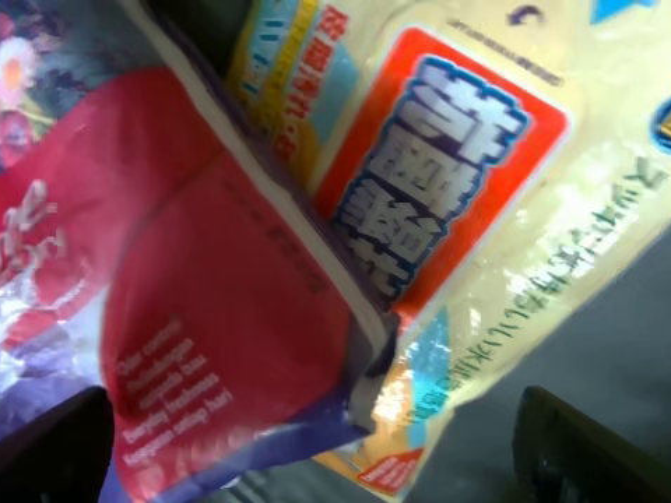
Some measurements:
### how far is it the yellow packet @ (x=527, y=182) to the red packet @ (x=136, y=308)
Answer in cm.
They're about 9.4 cm apart.

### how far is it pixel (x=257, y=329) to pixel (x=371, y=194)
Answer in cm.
They're about 5.2 cm apart.

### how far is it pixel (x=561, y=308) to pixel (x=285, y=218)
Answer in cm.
They're about 7.6 cm apart.

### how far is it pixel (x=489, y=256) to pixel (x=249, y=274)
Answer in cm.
They're about 6.5 cm apart.

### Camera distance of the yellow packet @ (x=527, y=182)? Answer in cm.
Looks like 11.2 cm.

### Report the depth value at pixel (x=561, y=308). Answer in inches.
4.7 in or so.

